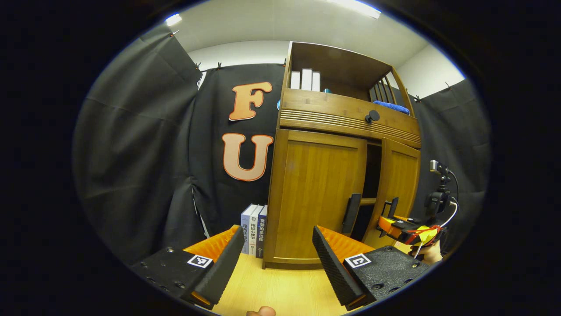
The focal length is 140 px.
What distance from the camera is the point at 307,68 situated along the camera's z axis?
0.670 meters

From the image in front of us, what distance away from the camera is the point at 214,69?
861mm

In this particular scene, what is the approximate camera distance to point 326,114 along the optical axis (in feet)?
1.244

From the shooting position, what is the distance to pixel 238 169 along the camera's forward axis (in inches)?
33.01

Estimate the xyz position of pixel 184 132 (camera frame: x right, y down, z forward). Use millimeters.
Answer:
(-608, -205, 735)

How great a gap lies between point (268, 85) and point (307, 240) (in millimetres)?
980

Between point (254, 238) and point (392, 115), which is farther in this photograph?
point (254, 238)

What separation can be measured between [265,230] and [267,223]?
3.5cm

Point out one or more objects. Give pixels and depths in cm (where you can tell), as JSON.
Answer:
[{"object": "stand", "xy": [438, 193]}, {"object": "dark vertical handle", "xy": [352, 213], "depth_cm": 33.3}, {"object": "wooden shoe cabinet", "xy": [307, 109], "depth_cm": 38.4}, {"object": "blue cloth", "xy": [392, 106], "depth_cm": 37.9}, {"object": "table", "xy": [271, 285]}, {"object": "round knob", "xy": [372, 116], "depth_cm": 32.7}]

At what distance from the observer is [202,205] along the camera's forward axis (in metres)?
0.829

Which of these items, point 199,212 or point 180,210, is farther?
point 199,212

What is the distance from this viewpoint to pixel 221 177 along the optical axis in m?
0.857

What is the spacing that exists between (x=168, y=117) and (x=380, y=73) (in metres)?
1.289

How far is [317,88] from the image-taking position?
0.457 meters

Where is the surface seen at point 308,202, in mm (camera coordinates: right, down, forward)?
(82, 137, 377)

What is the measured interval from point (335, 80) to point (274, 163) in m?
0.811

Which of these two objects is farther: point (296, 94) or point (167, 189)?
point (167, 189)

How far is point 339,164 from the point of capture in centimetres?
37.5
